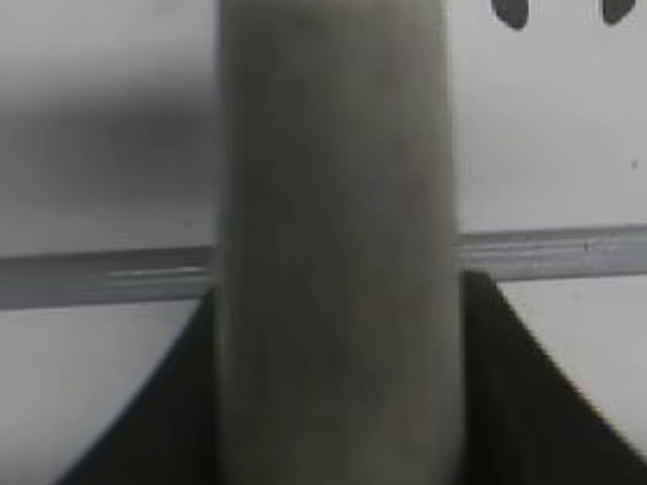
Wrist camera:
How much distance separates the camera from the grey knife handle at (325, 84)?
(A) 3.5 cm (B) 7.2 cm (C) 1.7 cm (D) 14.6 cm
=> B
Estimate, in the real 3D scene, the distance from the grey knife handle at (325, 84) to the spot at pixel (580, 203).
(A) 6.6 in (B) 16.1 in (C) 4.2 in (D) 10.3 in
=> C
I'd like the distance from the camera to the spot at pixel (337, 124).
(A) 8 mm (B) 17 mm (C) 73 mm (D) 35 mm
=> C
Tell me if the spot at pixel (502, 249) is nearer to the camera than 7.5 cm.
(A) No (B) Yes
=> A
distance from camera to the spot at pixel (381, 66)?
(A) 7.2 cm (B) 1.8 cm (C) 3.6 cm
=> A
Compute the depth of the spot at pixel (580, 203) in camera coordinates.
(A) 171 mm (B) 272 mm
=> A
